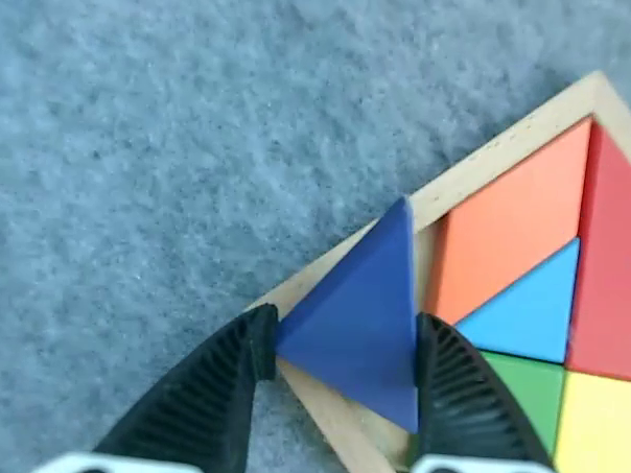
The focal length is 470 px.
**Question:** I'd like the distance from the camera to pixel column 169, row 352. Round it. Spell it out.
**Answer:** thirteen centimetres

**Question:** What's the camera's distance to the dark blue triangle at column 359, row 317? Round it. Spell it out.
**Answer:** ten centimetres

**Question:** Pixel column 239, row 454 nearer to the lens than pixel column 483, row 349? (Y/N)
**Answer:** Y

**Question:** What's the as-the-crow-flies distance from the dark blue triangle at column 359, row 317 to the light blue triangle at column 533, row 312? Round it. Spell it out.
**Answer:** five centimetres

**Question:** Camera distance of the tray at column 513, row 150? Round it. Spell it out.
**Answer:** thirteen centimetres

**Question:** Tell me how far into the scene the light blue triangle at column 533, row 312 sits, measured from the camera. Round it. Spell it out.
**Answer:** twelve centimetres

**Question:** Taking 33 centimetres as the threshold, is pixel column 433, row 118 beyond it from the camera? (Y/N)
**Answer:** N

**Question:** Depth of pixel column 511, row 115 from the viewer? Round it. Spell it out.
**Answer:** fourteen centimetres

